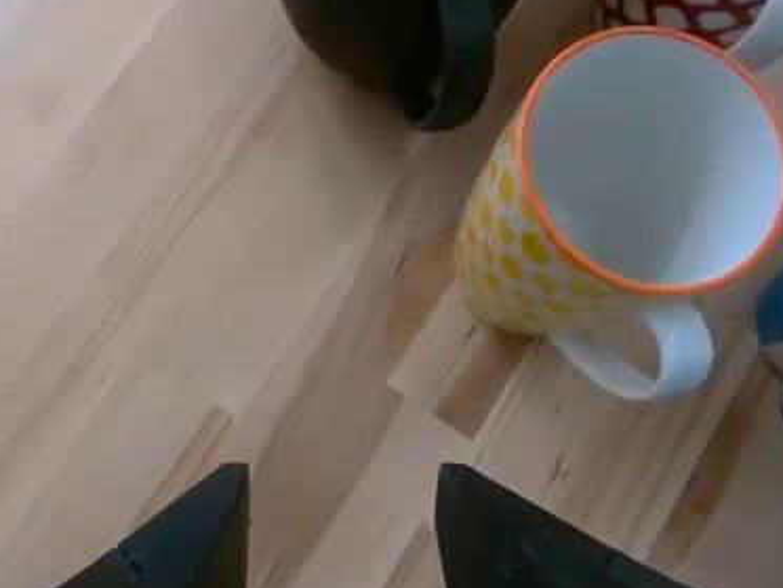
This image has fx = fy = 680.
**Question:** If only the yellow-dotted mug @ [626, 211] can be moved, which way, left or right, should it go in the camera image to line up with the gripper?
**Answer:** left

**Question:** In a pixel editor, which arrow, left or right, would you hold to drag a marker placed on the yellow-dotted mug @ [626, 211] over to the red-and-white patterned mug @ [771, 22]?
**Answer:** right

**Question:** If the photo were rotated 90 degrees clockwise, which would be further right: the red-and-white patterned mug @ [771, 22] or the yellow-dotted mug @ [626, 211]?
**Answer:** the red-and-white patterned mug

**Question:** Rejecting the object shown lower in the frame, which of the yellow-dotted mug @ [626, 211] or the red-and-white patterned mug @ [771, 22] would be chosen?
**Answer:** the red-and-white patterned mug

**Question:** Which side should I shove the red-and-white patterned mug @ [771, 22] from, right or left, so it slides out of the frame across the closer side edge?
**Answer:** left

